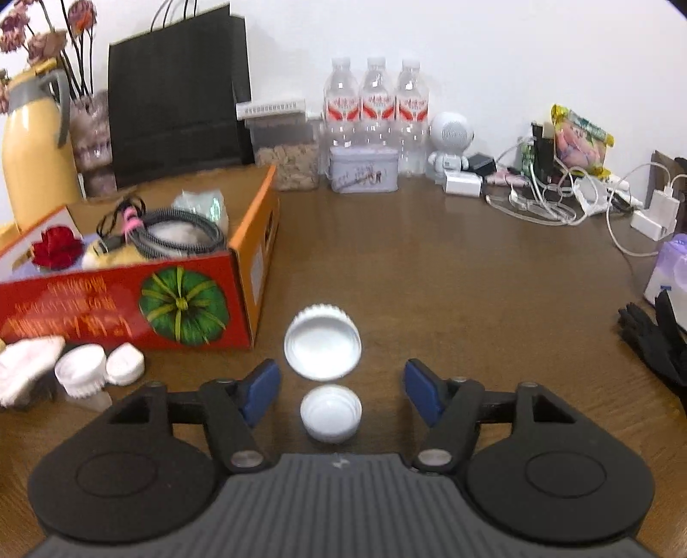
> Distance from camera to the spot at 559,257 minus distance to the spot at 185,298: what is it? No need to be exact. Don't use digits.
thirteen centimetres
> At what distance from the camera does the spot at 414,413 appear? No need to be exact. Don't use digits.
sixteen centimetres
> Measured from the camera, is the spot at 360,213 farther than the spot at 388,86? Return a boolean.
false
> camera to the spot at 259,58 distance pls
No need to be exact. Don't use digits.
forty-seven centimetres
> Give the depth of the spot at 300,148 relative to the camera. No need to be exact. Don't use digits.
forty-six centimetres
